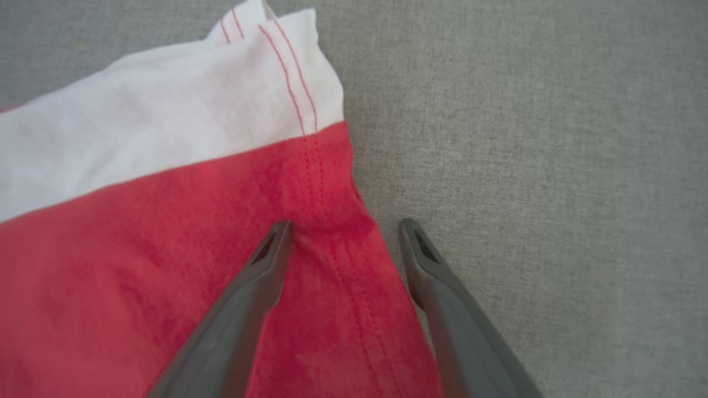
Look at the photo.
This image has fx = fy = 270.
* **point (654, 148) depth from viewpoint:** 96 mm
